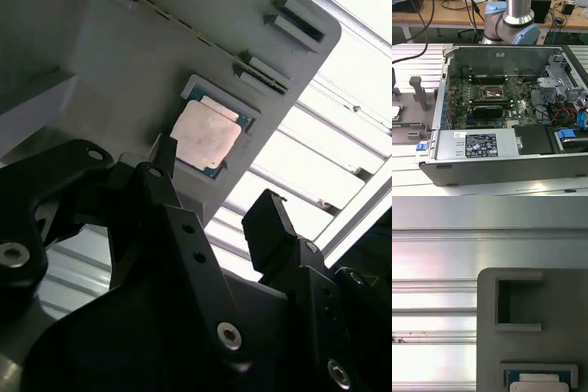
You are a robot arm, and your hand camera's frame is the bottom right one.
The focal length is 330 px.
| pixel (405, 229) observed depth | 27.1 cm. |
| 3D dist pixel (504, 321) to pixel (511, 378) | 4.2 cm. |
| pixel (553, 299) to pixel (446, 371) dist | 9.8 cm. |
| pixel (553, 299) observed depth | 24.6 cm. |
